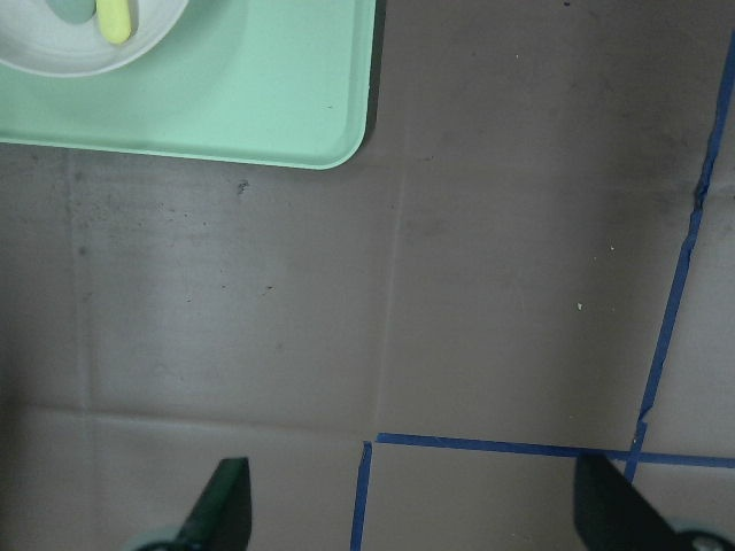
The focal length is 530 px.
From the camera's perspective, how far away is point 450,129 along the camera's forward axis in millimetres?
393

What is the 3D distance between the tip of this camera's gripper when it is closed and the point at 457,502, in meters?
0.357

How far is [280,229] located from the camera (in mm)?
413

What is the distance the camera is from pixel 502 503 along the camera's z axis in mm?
480

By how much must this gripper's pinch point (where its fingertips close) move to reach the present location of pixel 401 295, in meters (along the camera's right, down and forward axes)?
(0.014, -0.043, 0.267)

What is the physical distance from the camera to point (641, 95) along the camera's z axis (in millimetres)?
387

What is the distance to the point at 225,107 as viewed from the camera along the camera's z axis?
0.389 m

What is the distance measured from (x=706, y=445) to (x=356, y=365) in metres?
0.315

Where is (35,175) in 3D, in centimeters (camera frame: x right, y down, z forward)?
(-25.3, -7.8, 40.2)

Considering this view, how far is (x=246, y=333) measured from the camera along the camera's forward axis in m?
0.436

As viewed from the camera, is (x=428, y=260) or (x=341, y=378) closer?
(x=428, y=260)

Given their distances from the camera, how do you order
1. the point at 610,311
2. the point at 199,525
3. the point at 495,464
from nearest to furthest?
the point at 199,525 < the point at 610,311 < the point at 495,464

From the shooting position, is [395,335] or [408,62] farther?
[395,335]

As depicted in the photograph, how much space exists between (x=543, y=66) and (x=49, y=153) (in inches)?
14.52

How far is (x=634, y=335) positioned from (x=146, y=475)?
0.436 m

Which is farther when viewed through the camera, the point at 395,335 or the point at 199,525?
the point at 395,335

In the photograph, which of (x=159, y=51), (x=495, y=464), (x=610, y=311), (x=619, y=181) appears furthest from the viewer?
(x=495, y=464)

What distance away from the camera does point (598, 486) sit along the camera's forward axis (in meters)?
0.130

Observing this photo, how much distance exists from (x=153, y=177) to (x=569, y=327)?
1.141 ft

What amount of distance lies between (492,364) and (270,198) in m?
0.225

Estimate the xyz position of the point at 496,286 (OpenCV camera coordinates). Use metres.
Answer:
(0.102, 0.007, 0.425)

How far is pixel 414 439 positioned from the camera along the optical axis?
0.462m

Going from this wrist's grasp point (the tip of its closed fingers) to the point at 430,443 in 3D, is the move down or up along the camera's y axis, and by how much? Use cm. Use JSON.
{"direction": "down", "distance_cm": 8.7}

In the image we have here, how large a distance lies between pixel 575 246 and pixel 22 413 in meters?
0.482

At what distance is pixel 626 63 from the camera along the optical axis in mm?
381

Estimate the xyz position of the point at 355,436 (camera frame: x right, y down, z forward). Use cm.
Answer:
(-1.2, 13.8, 46.1)

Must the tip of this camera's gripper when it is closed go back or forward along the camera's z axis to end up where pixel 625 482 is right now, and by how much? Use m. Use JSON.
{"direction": "back", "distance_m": 0.034}
